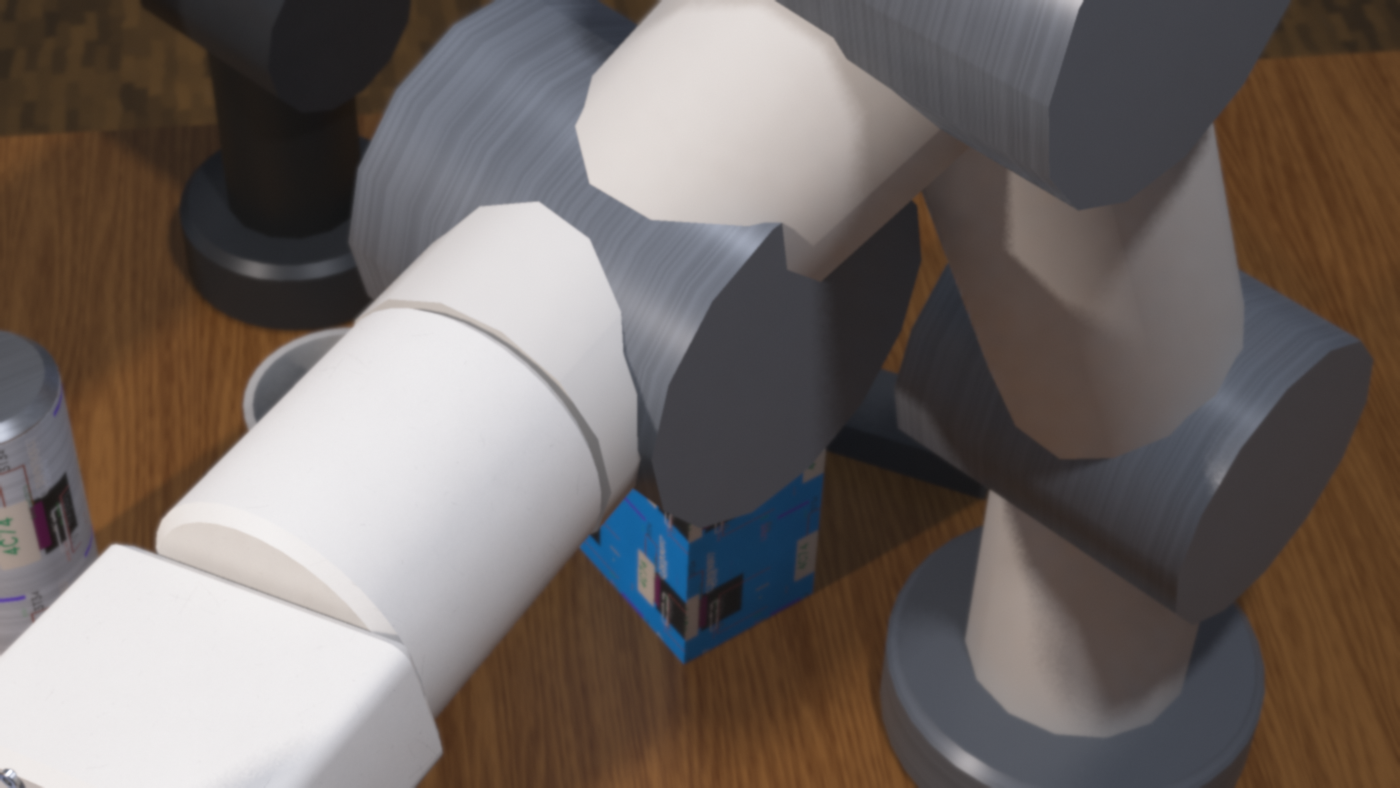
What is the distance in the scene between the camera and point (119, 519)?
36.88 inches

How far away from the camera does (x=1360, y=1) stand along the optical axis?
261.7cm

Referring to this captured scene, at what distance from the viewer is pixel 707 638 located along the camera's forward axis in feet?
2.937

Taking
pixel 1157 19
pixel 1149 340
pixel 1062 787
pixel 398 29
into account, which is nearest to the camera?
pixel 1157 19

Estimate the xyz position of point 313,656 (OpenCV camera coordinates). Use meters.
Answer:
(-0.080, 0.054, 0.525)

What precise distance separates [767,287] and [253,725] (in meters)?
0.159

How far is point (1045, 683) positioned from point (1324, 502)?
192mm

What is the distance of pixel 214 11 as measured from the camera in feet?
2.989

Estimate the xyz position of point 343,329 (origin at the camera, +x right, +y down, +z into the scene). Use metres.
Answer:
(-0.121, -0.022, 0.868)

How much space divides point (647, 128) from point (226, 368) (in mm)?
450

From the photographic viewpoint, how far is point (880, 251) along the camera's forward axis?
0.623 m

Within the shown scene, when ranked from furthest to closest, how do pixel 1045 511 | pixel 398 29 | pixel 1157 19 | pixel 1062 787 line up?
pixel 398 29, pixel 1062 787, pixel 1045 511, pixel 1157 19

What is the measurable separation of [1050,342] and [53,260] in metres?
0.511

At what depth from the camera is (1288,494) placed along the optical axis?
2.510ft

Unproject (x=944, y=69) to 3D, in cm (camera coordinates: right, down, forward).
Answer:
(5.0, -6.6, 51.9)

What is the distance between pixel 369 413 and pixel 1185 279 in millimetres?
222

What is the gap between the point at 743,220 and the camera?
578 mm

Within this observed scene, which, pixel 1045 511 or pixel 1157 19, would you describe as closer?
pixel 1157 19

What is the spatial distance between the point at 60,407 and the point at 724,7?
1.089 ft

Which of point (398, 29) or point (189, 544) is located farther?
point (398, 29)

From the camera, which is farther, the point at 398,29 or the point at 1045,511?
the point at 398,29

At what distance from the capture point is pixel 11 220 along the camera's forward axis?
104.9 cm

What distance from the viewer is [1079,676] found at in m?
0.815
